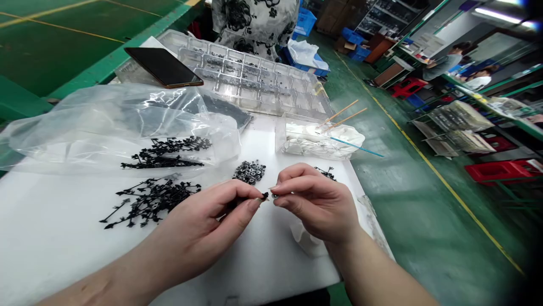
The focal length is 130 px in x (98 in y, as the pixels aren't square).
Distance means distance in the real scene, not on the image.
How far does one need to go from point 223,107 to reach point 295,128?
0.588 ft

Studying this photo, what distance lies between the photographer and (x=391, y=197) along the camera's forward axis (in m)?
1.587

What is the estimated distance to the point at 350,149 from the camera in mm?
317

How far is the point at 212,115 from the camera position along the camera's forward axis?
267 millimetres

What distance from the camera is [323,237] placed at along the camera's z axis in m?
0.143

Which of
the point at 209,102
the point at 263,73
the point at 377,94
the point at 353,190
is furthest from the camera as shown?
the point at 377,94

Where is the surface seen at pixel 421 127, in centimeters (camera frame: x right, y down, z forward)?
(331.2, -73.9, 285.1)

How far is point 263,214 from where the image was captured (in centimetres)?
21.8

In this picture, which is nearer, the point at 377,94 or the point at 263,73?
the point at 263,73

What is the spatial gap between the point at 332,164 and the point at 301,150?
0.353ft

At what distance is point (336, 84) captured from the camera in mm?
2575

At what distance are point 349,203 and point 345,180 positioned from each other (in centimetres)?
20.6

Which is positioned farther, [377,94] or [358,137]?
[377,94]

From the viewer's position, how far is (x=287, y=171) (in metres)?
0.159

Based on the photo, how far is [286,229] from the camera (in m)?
0.218

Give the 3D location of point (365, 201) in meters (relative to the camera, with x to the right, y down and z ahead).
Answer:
(0.235, 0.157, 0.320)

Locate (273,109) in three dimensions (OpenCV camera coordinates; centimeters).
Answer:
(1.2, -16.2, 37.3)

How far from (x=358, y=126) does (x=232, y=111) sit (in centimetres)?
259.8

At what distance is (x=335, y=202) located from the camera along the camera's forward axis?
0.140m

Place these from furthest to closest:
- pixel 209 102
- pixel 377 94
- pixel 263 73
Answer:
pixel 377 94
pixel 263 73
pixel 209 102

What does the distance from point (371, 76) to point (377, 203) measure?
3.985 metres

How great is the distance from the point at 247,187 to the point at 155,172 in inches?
6.90

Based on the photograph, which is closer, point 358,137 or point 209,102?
point 209,102
